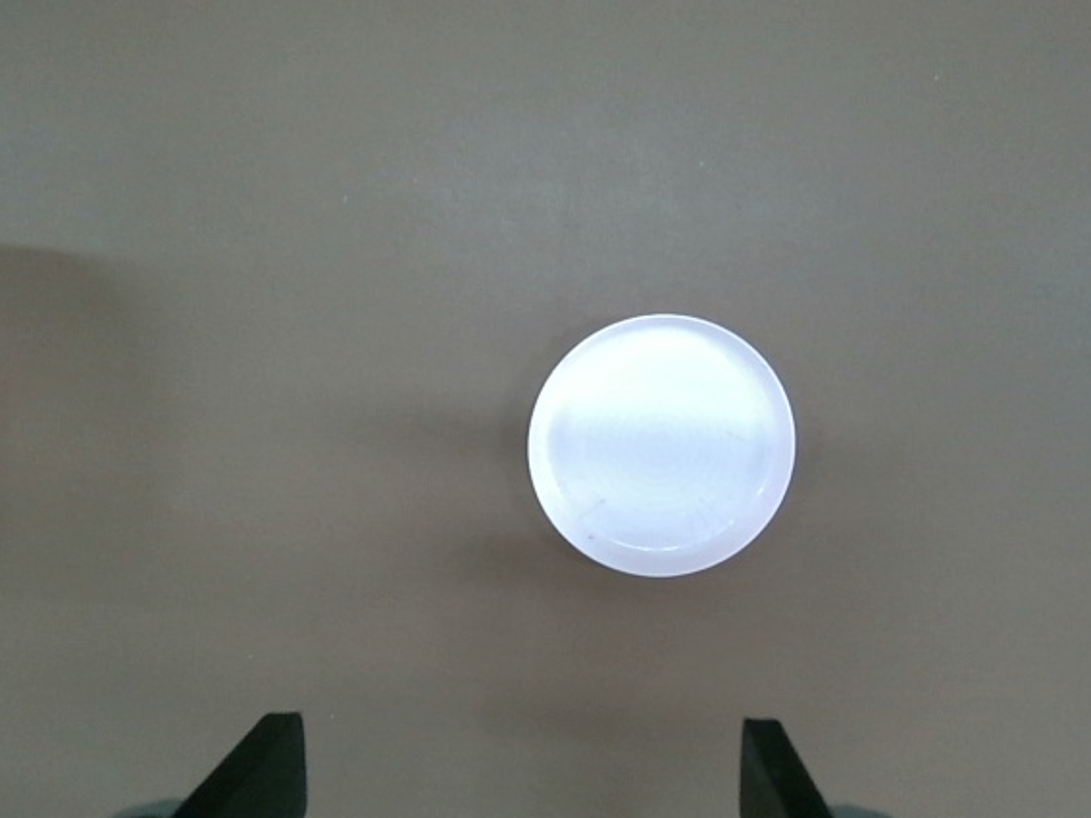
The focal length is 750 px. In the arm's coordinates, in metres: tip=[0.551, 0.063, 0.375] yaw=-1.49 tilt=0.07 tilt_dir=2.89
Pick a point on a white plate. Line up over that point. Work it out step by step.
White plate: at (660, 443)
Going straight down, the gripper lands at: (571, 453)
Error right in the image: about 0.063 m
Error up in the image: about 0.007 m
Image right, in the arm's axes = (cos(yaw), sin(yaw)) = (cos(-1.49), sin(-1.49)) = (0.081, -0.997)
Image up, in the arm's axes = (-sin(yaw), cos(yaw)) = (0.997, 0.081)
Move = error right * image right + error up * image up = 0.063 * (0.081, -0.997) + 0.007 * (0.997, 0.081) = (0.012, -0.062) m
Goal = tip + move = (0.551, 0.063) + (0.012, -0.062) = (0.563, 0.001) m
Distance to move = sqrt(0.012^2 + (-0.062)^2) = 0.063 m
Already lined up (within 0.02 m)? 0.063 >= 0.02, so no
